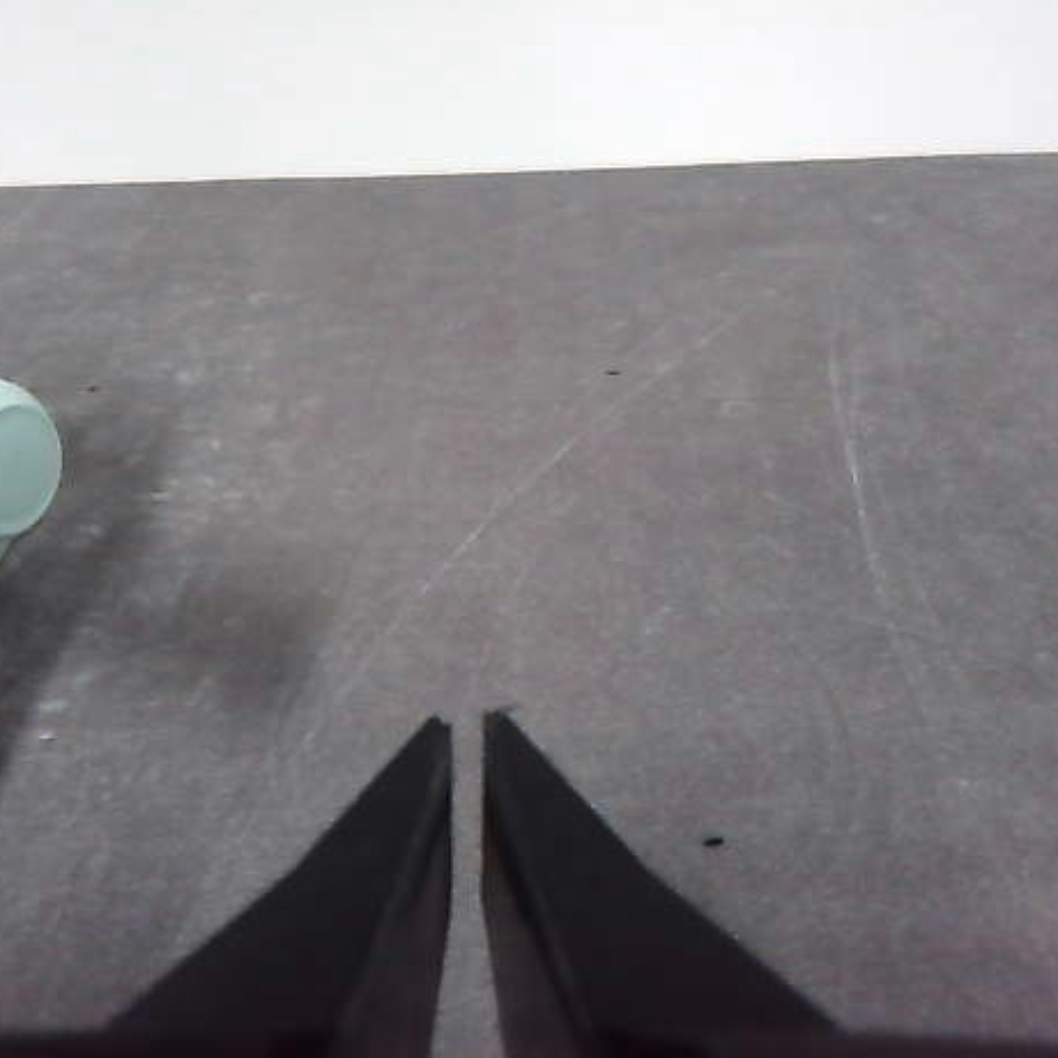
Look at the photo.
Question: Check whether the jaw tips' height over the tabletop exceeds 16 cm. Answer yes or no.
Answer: No.

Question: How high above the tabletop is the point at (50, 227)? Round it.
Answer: It's 0 cm up.

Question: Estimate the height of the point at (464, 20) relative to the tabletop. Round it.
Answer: Its height is 9 cm.

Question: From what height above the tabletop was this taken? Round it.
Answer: The camera is at 21 cm.

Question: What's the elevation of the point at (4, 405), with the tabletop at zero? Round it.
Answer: It's 12 cm up.

